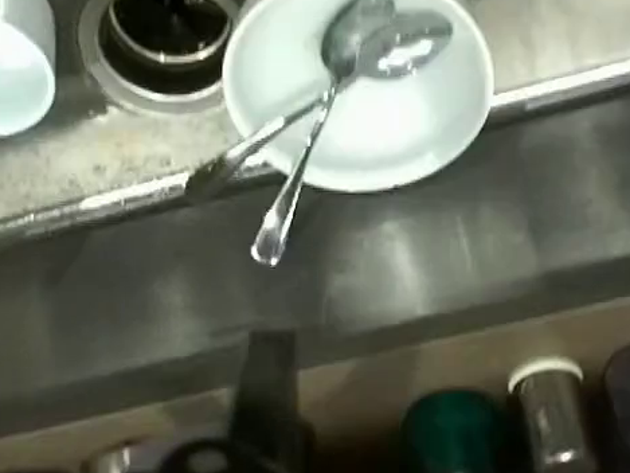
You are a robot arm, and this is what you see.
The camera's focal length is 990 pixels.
How far into the scene is the point at <173, 82>, counting from the camera in inches? Answer: approximately 25.3 in
I need the actual distance from the point at <227, 141> to the point at <173, 82>, not the on-screen one. Give it in inches. Answer: approximately 2.1 in
Distance from camera to the point at <227, 141>: does it exceed 50 in? Reply YES or NO. Answer: NO
How far off is the point at <81, 382> from whoever took this picture in inches? Answer: approximately 25.7 in
How far is the point at <139, 11> from where the picture was taken in inches? Answer: approximately 24.2 in
Kindly provide the distance between the point at <263, 298> and the point at <409, 253>. Give it in inches. Answer: approximately 3.9 in
What's the camera depth reading for the point at <191, 251> in inches? Answer: approximately 26.6 in
